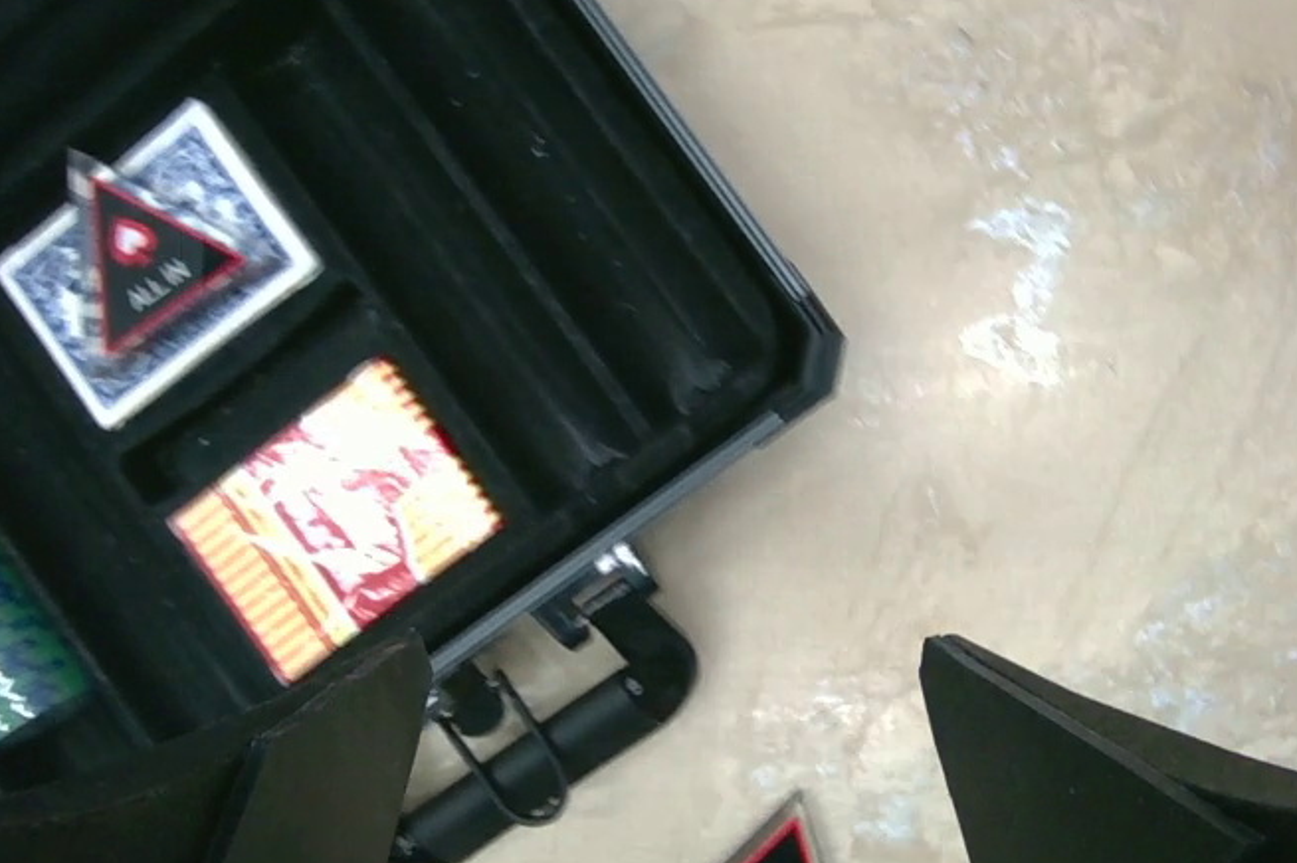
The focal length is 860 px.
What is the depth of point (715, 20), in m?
0.284
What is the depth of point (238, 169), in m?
0.269
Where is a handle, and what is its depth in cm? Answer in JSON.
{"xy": [634, 701], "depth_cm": 27.3}
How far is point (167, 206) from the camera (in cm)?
26.9
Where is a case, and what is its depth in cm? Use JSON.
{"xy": [559, 272], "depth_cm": 27.9}
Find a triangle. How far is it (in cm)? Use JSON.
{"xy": [157, 262], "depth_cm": 26.6}
